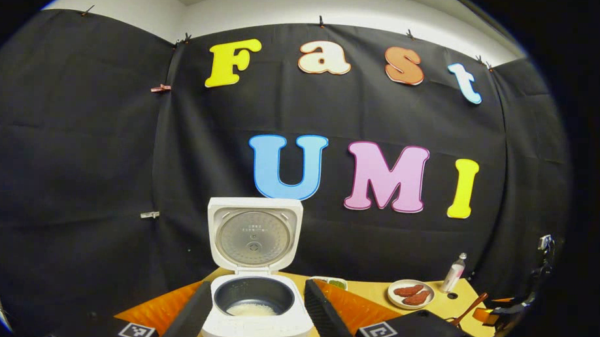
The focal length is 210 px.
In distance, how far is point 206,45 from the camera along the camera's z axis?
876 millimetres

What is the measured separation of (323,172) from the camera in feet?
2.702

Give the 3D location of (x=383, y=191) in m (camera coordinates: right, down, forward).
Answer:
(0.344, 0.094, 0.805)

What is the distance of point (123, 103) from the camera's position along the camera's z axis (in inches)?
25.53

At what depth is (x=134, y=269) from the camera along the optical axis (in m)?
0.647

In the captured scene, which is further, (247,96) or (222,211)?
(247,96)

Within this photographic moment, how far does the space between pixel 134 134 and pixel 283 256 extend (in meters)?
0.875

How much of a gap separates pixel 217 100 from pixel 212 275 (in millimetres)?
880

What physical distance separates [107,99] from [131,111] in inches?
5.92

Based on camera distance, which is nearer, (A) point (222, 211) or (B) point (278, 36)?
(A) point (222, 211)

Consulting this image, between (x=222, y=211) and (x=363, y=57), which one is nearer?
(x=222, y=211)

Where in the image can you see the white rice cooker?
(257, 335)

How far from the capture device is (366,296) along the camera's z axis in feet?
2.022

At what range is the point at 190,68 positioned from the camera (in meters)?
0.884

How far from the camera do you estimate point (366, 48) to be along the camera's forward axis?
0.808m

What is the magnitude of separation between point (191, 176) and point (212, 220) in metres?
0.524

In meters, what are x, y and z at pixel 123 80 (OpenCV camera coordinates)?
(-0.767, -0.506, 0.625)

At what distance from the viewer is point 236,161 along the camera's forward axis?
34.40 inches
